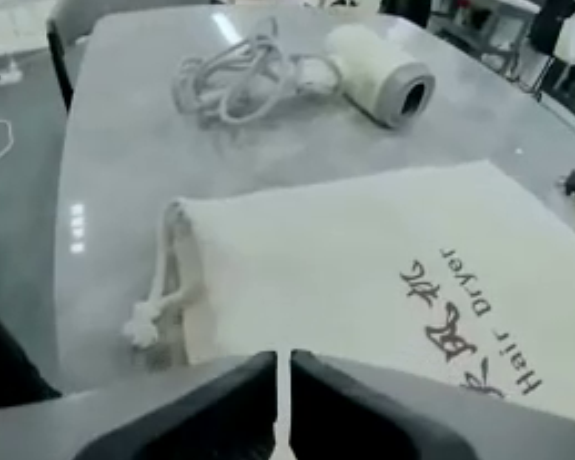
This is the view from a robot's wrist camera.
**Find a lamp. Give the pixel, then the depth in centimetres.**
I don't see any lamp in this image.

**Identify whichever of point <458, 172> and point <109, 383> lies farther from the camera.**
Point <458, 172> is the more distant one.

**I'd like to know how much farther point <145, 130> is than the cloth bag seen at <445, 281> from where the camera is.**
Around 5.4 cm, I think.

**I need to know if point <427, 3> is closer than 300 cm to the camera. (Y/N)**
Y

